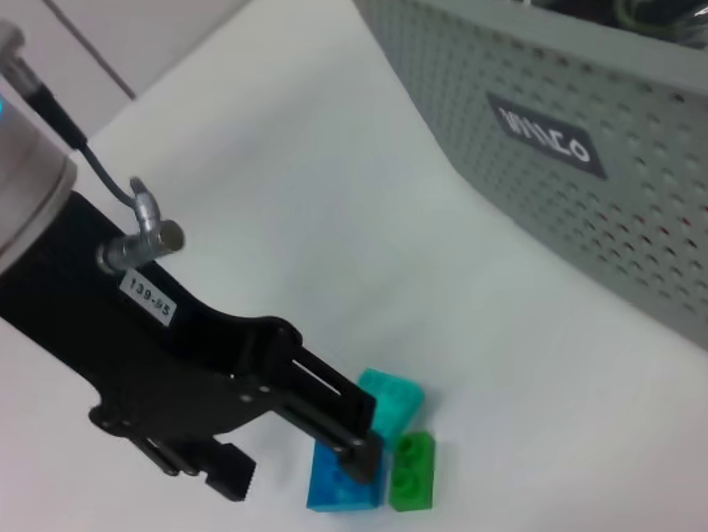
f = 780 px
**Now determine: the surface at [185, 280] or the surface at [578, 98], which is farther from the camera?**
the surface at [185, 280]

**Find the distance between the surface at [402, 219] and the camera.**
about 0.440 meters

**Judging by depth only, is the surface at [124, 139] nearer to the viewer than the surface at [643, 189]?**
no

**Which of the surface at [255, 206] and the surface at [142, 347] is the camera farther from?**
the surface at [255, 206]

